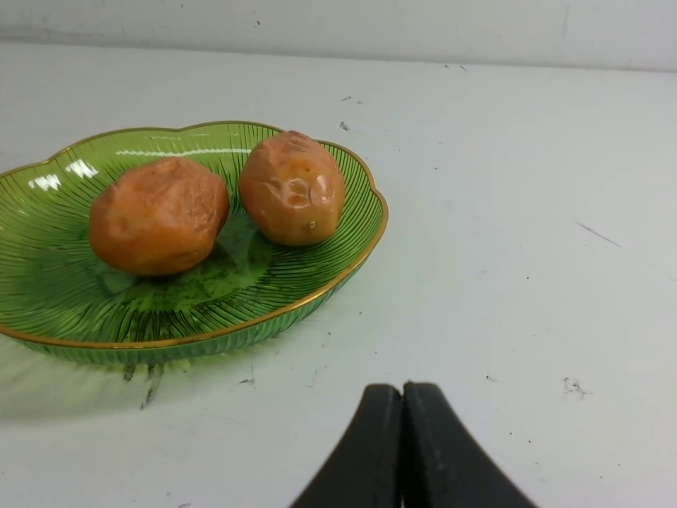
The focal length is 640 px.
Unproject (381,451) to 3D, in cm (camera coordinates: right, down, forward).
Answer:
(0.6, 2.8, 8.9)

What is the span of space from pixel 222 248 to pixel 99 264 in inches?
2.89

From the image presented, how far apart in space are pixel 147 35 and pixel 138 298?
1.612ft

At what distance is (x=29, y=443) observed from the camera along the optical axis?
0.962 ft

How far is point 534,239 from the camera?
42.3 centimetres

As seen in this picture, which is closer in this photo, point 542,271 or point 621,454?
point 621,454

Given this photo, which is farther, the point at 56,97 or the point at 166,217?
the point at 56,97

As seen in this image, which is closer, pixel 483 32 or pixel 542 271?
pixel 542 271

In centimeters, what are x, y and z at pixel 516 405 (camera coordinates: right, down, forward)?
(8.6, 7.3, 30.2)

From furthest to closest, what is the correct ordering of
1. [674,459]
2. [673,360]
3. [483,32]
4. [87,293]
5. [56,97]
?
[483,32] → [56,97] → [87,293] → [673,360] → [674,459]

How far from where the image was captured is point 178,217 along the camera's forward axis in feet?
1.145

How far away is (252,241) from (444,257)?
0.125m

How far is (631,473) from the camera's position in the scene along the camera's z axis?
0.269 metres

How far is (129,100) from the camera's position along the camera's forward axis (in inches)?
25.05

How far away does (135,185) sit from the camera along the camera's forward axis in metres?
0.350

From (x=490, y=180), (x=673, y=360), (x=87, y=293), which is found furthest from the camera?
(x=490, y=180)

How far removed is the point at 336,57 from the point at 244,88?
0.461 ft

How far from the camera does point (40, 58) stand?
0.740 metres

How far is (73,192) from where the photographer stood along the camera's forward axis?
1.441ft

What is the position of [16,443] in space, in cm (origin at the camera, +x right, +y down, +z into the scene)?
(-14.2, 8.4, 29.4)

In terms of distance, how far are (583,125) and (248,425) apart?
435 mm

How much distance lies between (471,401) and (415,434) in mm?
223

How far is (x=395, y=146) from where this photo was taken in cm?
54.6
